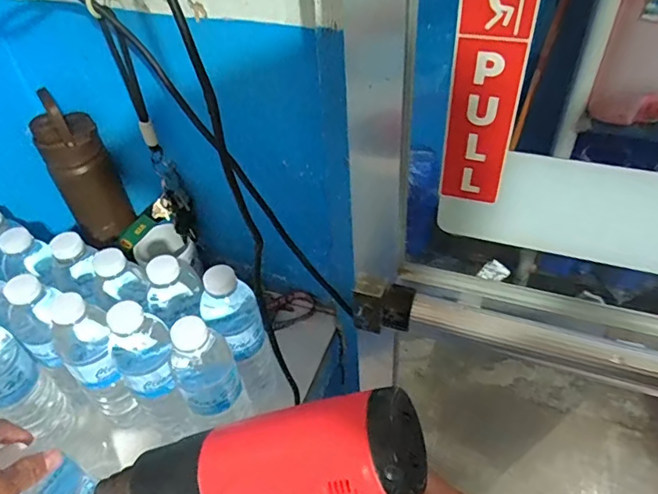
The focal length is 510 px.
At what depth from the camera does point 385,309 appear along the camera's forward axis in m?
0.489

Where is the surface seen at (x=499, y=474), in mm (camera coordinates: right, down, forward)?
(462, 614, 1368)

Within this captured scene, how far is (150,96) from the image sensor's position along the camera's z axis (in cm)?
57.1

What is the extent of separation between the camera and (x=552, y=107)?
1.260 metres

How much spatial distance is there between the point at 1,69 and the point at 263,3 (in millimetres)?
364

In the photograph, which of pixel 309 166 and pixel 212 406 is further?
pixel 309 166

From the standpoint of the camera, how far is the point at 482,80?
36.9 cm

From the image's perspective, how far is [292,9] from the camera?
43.8 cm

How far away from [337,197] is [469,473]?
1153 mm

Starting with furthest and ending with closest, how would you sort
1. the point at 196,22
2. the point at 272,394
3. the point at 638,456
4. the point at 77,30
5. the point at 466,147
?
the point at 638,456
the point at 272,394
the point at 77,30
the point at 196,22
the point at 466,147

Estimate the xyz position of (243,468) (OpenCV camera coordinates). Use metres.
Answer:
(-0.057, 0.149, 0.340)

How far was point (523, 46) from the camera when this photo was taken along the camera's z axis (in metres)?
0.344

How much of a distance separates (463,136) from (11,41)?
53.1 cm

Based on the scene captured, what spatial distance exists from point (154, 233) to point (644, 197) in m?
0.594

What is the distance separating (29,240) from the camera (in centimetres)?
55.2

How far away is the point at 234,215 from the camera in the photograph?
2.196 feet

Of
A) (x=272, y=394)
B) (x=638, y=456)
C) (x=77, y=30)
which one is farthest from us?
(x=638, y=456)

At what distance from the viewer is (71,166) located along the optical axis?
0.609 metres

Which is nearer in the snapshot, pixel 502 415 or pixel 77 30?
pixel 77 30

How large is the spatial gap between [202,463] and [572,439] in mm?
1392

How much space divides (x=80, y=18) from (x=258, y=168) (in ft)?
0.771

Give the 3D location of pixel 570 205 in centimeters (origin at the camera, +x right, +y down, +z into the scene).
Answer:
(20.0, -3.5, 41.9)

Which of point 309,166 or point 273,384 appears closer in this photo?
point 309,166
